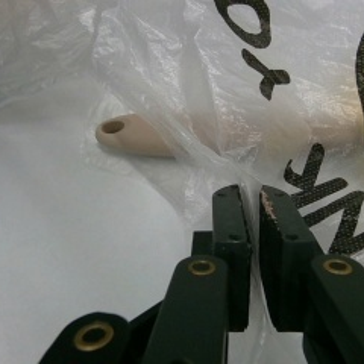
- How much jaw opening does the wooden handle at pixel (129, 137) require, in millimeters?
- 20 millimeters
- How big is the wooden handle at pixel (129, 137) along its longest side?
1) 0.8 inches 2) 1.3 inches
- 2) 1.3 inches
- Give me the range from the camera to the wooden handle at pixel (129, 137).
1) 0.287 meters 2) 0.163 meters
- 2) 0.163 meters
